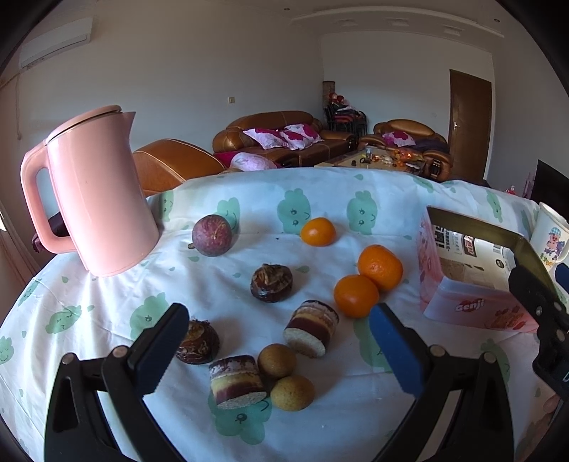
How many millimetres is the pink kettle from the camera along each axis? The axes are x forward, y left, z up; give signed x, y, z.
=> (207, 226, 16)
